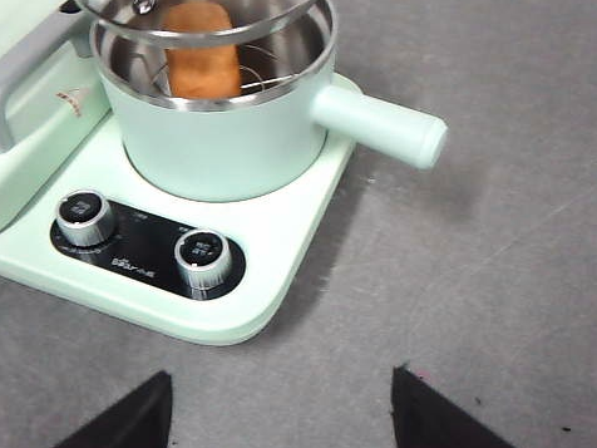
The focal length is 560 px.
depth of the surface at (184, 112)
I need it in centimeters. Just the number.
33
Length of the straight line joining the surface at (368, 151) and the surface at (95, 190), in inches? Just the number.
9
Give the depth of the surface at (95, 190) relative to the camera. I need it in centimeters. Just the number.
37
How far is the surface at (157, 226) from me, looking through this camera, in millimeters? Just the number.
374
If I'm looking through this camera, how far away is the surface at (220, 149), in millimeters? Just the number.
351
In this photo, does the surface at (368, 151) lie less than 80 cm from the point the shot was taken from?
Yes
